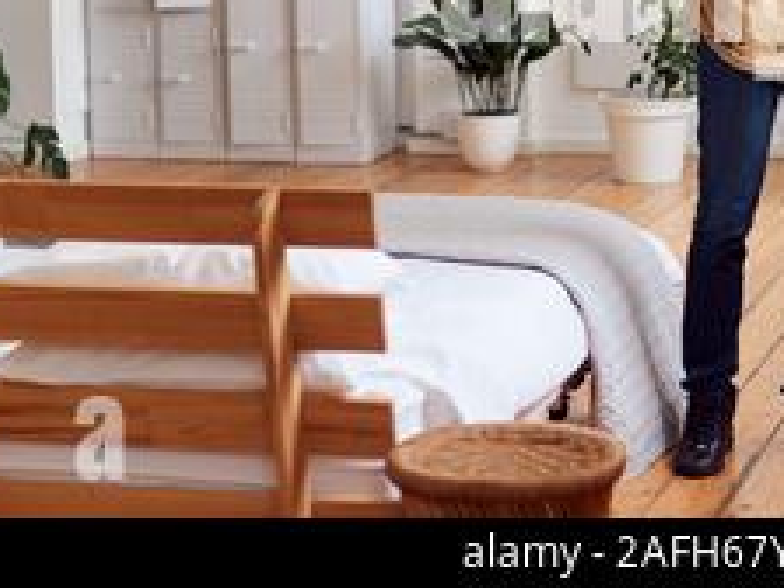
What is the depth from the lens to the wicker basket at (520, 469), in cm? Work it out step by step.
Opposite edges: (386, 469), (625, 469)
Physical span across the line of sight ≈ 26.9 cm
Span in the image = 625 - 386 = 239 px
Focal length ≈ 2140 px
Depth = focal length * physical span / span in the image = 2140 * 26.9 / 239 = 240.9 cm
